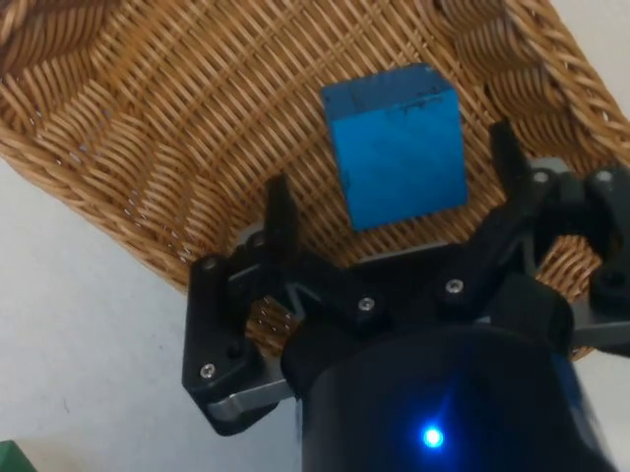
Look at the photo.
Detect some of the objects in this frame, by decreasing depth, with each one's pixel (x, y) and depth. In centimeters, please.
- brown wicker basket: [163, 124]; 28.3 cm
- blue cube: [397, 138]; 23.0 cm

